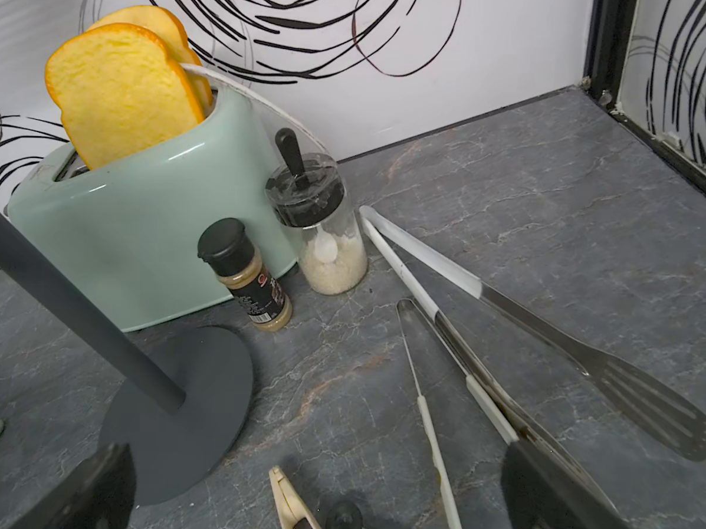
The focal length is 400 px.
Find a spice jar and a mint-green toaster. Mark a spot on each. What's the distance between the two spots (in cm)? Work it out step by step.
Spice jar: at (306, 192), depth ≈ 30.6 cm
Mint-green toaster: at (114, 222), depth ≈ 32.1 cm
Difference across the image ≈ 15.8 cm
Depth difference = 32.1 - 30.6 = 1.5 cm
Total distance = sqrt(difference across the image^2 + depth difference^2) = sqrt(15.8^2 + 1.5^2) = 15.9 cm
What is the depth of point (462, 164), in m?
0.437
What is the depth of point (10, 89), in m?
0.492
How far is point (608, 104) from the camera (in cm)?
48.9
